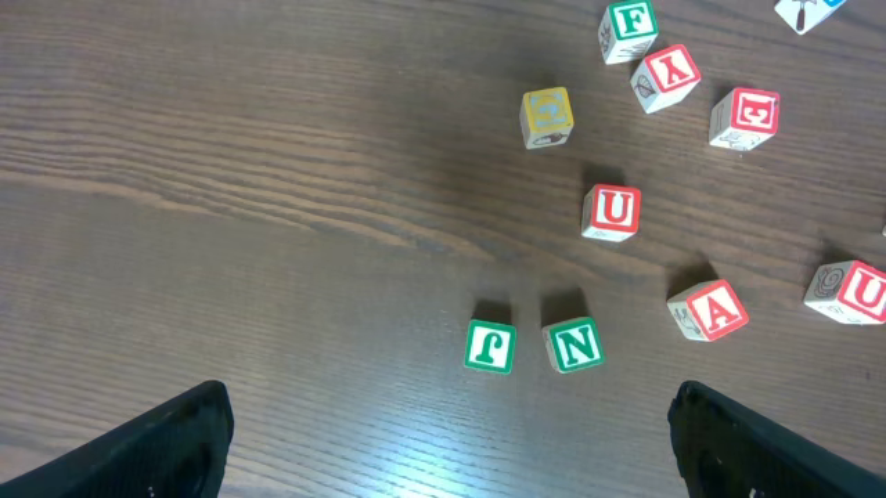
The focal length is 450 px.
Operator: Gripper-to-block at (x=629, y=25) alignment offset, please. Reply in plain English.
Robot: Needs 0.131 m right and 0.076 m up to point at the block at (x=629, y=25).
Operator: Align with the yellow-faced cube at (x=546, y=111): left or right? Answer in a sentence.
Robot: The answer is right.
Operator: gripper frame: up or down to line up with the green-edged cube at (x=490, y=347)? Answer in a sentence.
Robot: For pointing at the green-edged cube at (x=490, y=347), the required vertical shift in the gripper's frame is down.
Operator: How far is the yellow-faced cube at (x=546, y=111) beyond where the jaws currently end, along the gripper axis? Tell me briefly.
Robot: 0.251 m from the fingertips.
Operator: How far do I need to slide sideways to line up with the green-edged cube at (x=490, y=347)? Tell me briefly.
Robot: Approximately 0.029 m right.
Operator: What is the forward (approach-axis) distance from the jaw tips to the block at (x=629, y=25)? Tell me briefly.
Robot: 0.286 m in the pointing direction.
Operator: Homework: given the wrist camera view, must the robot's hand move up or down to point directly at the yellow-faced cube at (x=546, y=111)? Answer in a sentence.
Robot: The answer is up.
